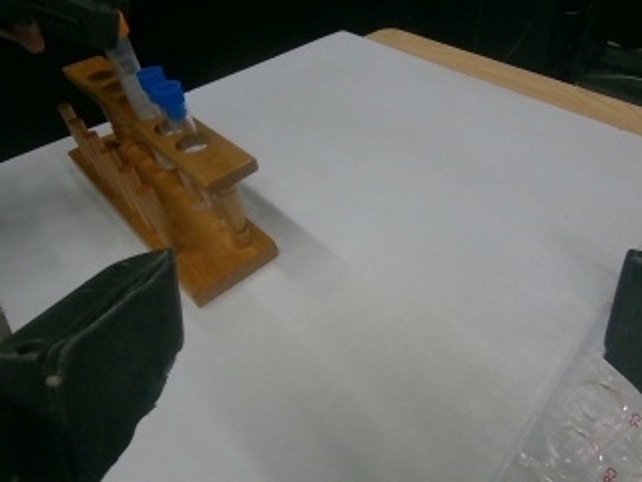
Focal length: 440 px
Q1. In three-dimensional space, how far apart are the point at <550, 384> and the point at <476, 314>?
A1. The point at <550, 384> and the point at <476, 314> are 5.8 cm apart.

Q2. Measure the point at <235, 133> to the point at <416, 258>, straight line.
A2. The distance separating the point at <235, 133> and the point at <416, 258> is roughly 24.3 cm.

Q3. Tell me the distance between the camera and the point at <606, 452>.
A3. In camera coordinates, the point at <606, 452> has a depth of 20.2 cm.

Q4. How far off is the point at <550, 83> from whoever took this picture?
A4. The distance between the camera and the point at <550, 83> comes out to 51.5 cm.

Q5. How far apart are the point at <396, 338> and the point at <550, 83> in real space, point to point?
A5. Straight-line distance, the point at <396, 338> to the point at <550, 83>: 42.6 cm.

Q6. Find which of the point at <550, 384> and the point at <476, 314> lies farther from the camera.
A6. From the camera's viewpoint, the farther of the point at <550, 384> and the point at <476, 314> is the point at <476, 314>.

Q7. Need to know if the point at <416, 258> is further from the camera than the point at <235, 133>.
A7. no

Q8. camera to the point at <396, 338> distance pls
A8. Measured from the camera, the point at <396, 338> is 26.6 cm away.

